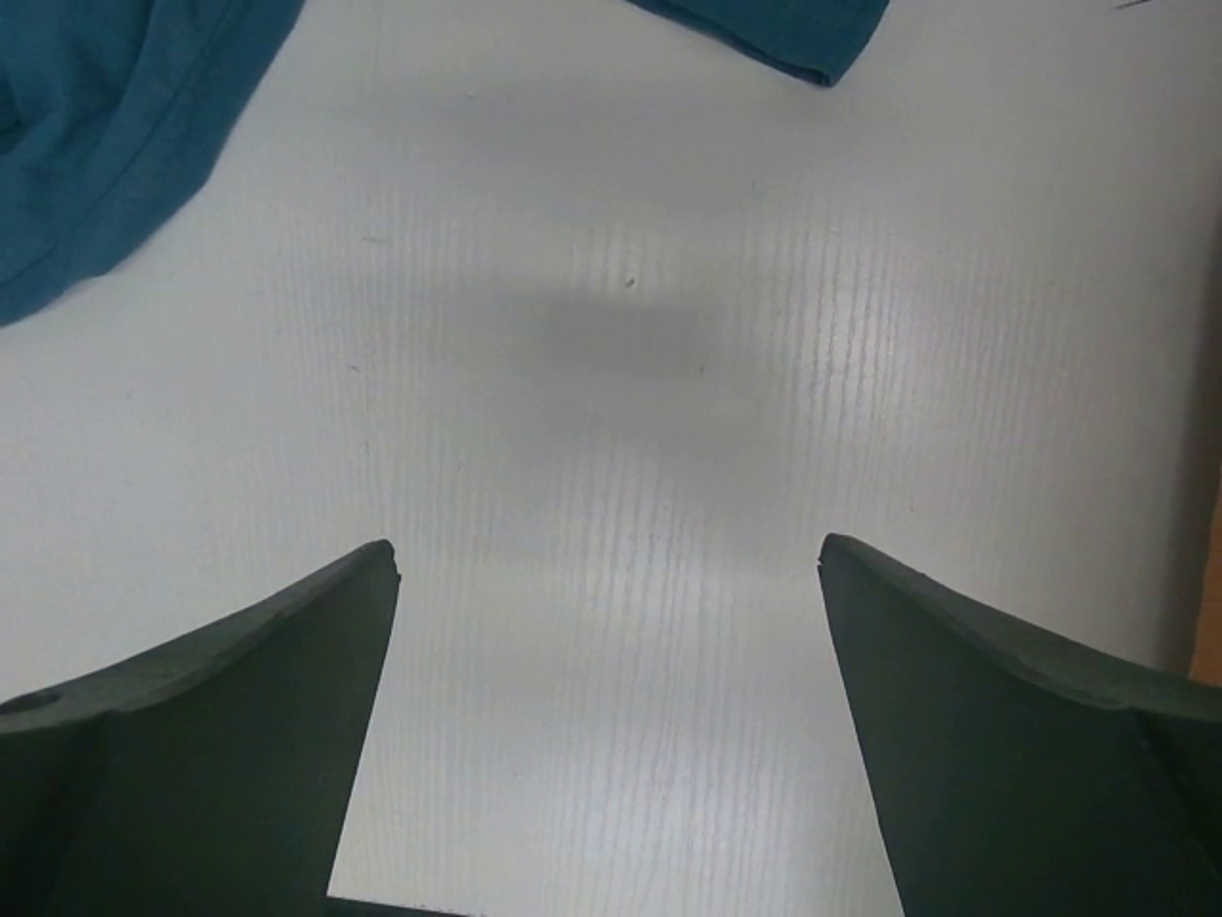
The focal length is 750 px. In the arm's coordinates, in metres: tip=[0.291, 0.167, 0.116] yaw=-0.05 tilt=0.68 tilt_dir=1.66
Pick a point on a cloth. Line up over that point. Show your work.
Cloth: at (125, 94)
Spot straight below the gripper: (640, 449)
Offset right in the picture ≈ -0.164 m
Offset up in the picture ≈ 0.113 m
Picture right, in the arm's axes = (cos(yaw), sin(yaw)) = (cos(-0.05), sin(-0.05)) = (0.999, -0.050)
Picture up, in the arm's axes = (-sin(yaw), cos(yaw)) = (0.050, 0.999)
Move = offset right * picture right + offset up * picture up = -0.164 * (0.999, -0.050) + 0.113 * (0.050, 0.999) = (-0.158, 0.121) m
Goal = tip + move = (0.291, 0.167) + (-0.158, 0.121) = (0.133, 0.288) m
Length of the move = sqrt((-0.158)^2 + 0.121^2) = 0.199 m
Lined up to begin with (within 0.02 m)? 0.199 >= 0.02, so no
